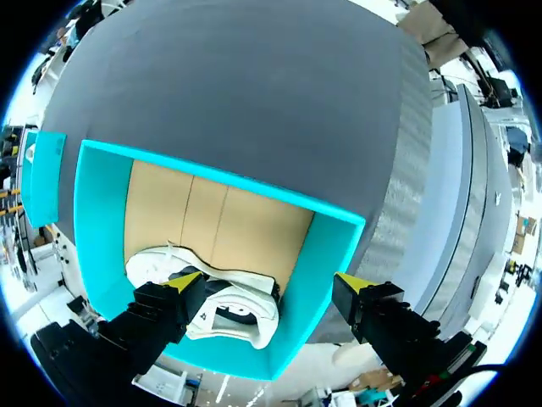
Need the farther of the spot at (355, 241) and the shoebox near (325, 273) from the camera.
The shoebox near (325, 273)

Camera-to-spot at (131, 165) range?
~265 mm

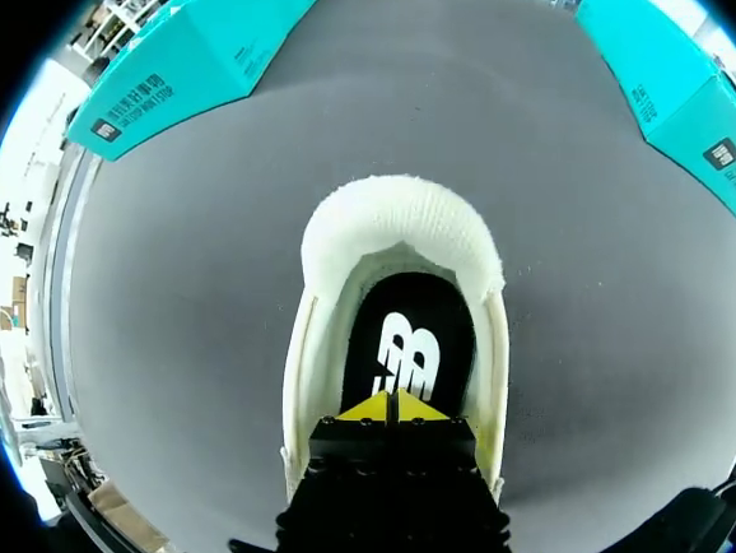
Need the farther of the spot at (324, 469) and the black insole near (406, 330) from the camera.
The black insole near (406, 330)

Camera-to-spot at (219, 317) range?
~184 mm

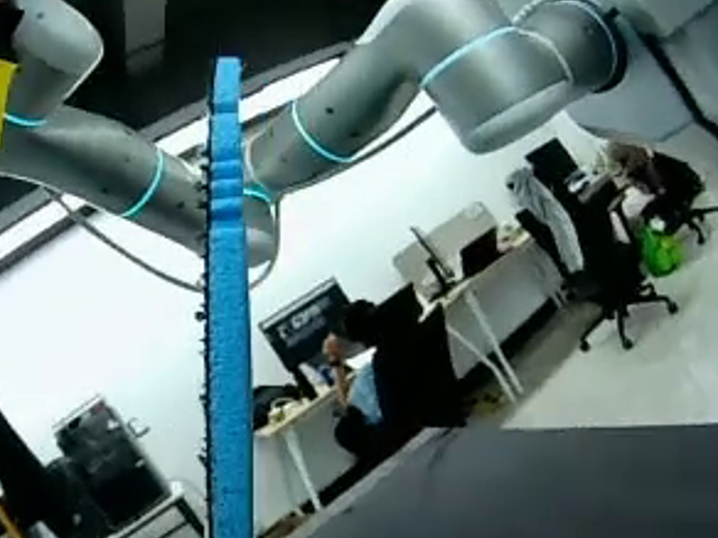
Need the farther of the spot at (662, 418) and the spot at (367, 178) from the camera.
The spot at (367, 178)

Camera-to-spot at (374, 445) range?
~2523 mm

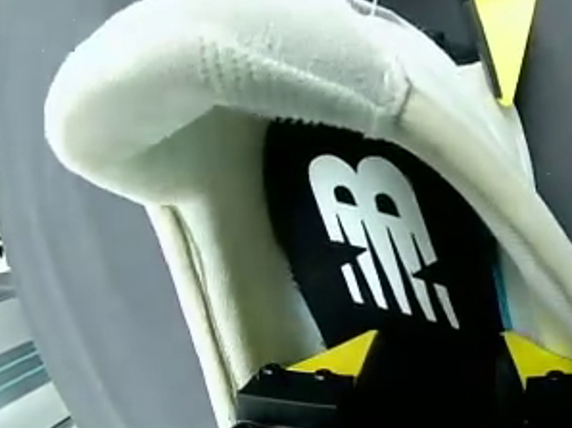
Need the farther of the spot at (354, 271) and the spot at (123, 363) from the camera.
The spot at (123, 363)

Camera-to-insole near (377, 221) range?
~110 mm

